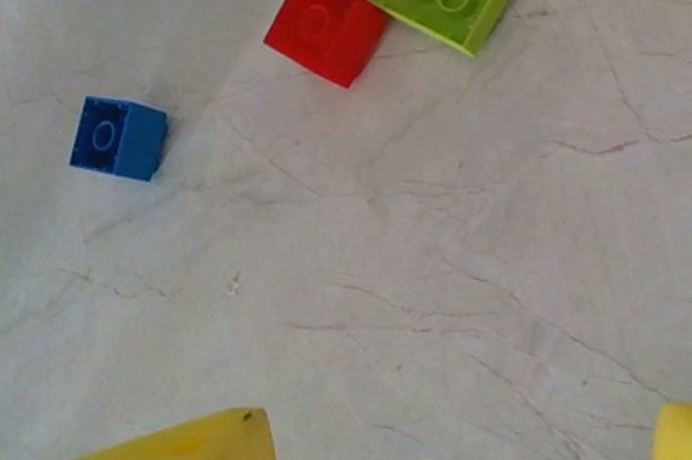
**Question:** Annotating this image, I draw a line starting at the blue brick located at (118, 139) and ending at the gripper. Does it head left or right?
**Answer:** right

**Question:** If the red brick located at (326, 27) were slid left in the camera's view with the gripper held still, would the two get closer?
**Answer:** no

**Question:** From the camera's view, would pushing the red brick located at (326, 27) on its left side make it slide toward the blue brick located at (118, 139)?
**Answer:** no

